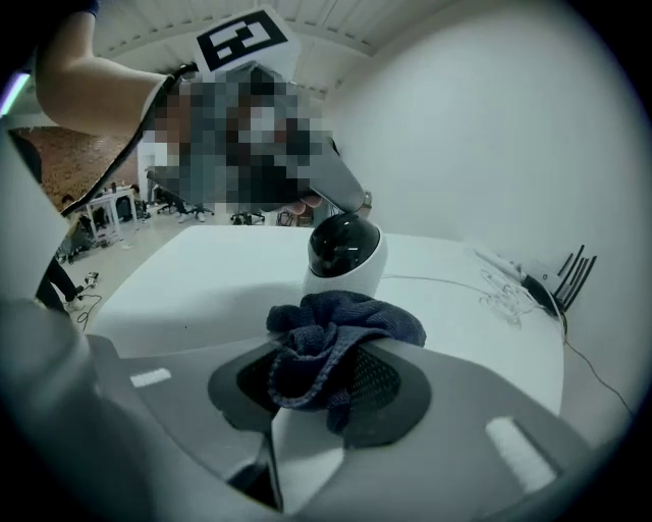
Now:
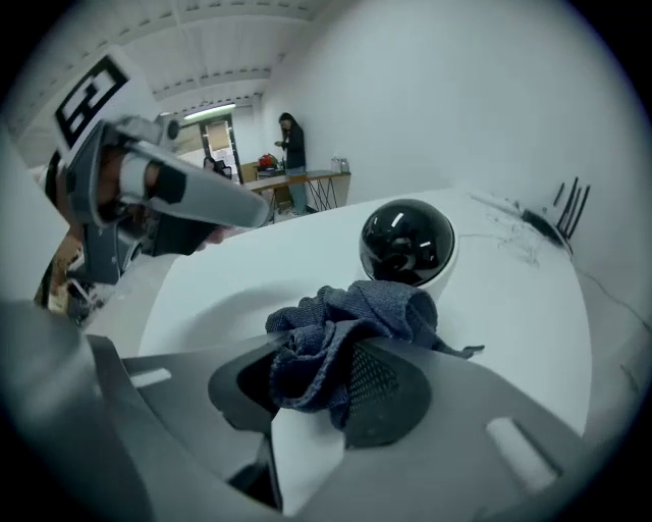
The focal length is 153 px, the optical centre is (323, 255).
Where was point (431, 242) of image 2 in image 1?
[358, 248]
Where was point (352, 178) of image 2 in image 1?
[371, 212]
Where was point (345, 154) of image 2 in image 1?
[371, 188]
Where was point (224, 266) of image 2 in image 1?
[227, 244]
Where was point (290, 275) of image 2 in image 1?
[274, 266]
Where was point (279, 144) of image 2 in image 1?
hidden
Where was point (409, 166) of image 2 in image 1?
[425, 213]
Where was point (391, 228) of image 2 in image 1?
[335, 233]
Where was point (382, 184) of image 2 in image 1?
[397, 223]
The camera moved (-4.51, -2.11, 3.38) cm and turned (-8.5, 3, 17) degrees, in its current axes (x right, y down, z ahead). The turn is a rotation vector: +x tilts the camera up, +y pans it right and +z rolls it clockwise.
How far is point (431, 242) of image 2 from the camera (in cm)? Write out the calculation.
In image 1: (358, 248)
Lens distortion: too large to triangulate
Estimated depth ~ 7.8 cm
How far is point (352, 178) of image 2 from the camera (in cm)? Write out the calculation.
In image 1: (371, 212)
Lens distortion: small
Without the rotation = (371, 212) rotated by (8.5, -3, -17) degrees = (346, 175)
Parallax in x = 346 - 352 = -6 px, too small to triangulate
Estimated depth ~ 133.4 cm
